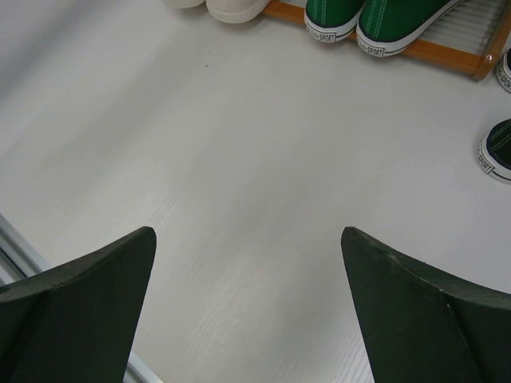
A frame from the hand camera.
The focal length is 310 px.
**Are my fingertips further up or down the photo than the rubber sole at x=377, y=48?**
down

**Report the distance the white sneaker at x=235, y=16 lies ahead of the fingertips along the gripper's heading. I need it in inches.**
14.4 inches

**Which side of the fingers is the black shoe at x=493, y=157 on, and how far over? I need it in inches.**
right 9.4 inches

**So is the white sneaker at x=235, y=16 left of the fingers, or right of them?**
left

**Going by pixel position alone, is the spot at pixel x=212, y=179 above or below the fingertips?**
above

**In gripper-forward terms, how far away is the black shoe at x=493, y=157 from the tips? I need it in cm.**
14.3 centimeters

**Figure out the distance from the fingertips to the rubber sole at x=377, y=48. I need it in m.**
0.317 meters

